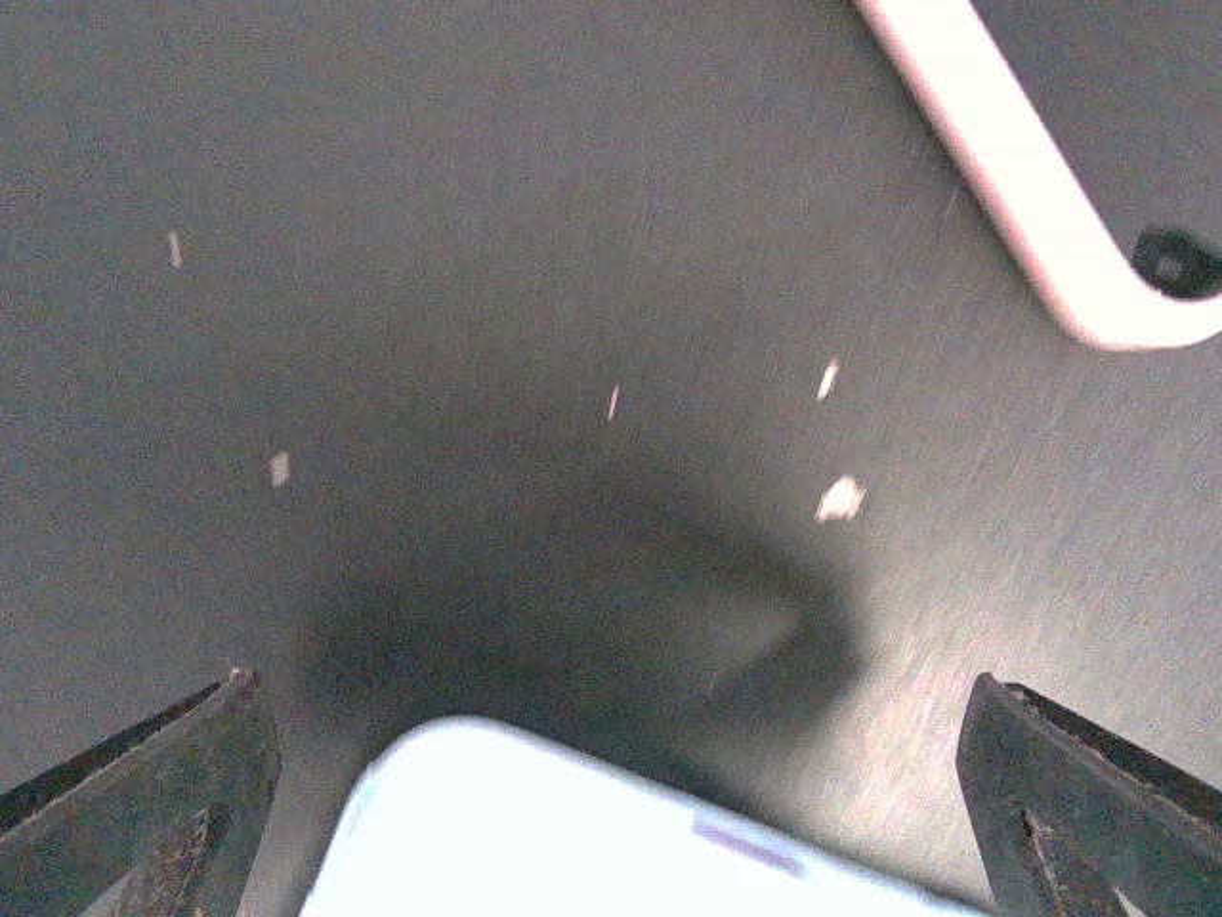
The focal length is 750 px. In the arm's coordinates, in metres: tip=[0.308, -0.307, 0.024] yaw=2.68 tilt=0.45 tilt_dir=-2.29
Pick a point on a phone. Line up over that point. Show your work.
Phone: pixel (1152, 297)
Where the gripper would land: (608, 692)
Offset right in the image ≈ 0.073 m
Offset up in the image ≈ 0.056 m
Image right, in the arm's axes = (cos(yaw), sin(yaw)) = (cos(2.68), sin(2.68)) = (-0.895, 0.445)
Image up, in the arm's axes = (-sin(yaw), cos(yaw)) = (-0.445, -0.895)
Move = offset right × image right + offset up × image up = 0.073 × (-0.895, 0.445) + 0.056 × (-0.445, -0.895) = (-0.090, -0.018) m
Goal = tip + move = (0.308, -0.307) + (-0.090, -0.018) = (0.218, -0.325) m
Length of the move = √((-0.090)² + (-0.018)²) = 0.092 m
Already lined up (within 0.02 m)? 0.092 ≥ 0.02, so no
